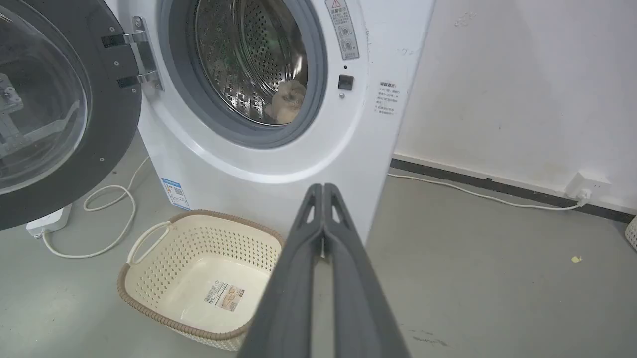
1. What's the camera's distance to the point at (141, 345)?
I'd say 49.4 cm.
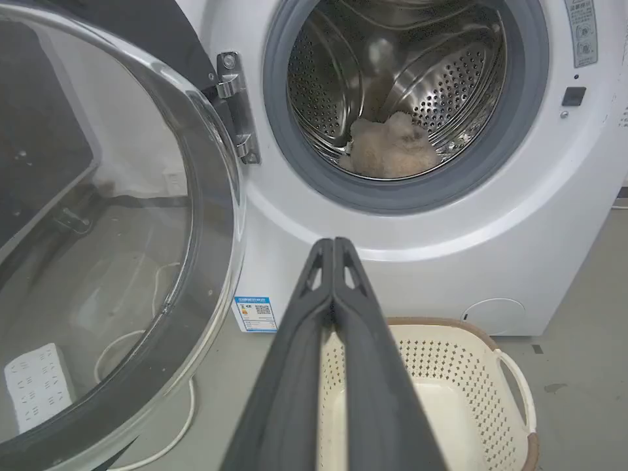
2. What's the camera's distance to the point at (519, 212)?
I'd say 44.2 cm.
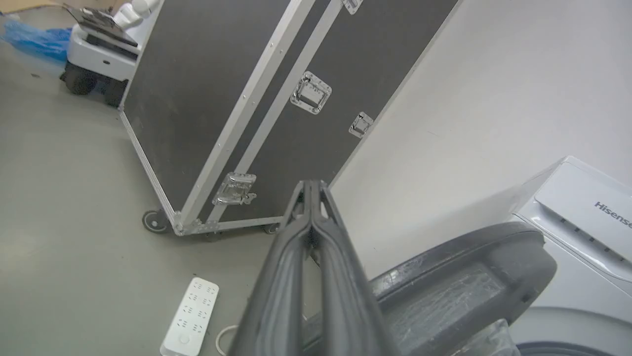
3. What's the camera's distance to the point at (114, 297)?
I'd say 67.9 cm.
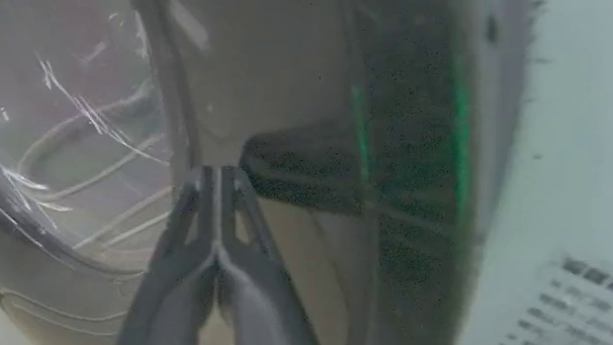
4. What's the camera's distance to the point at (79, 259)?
I'd say 29.8 cm.
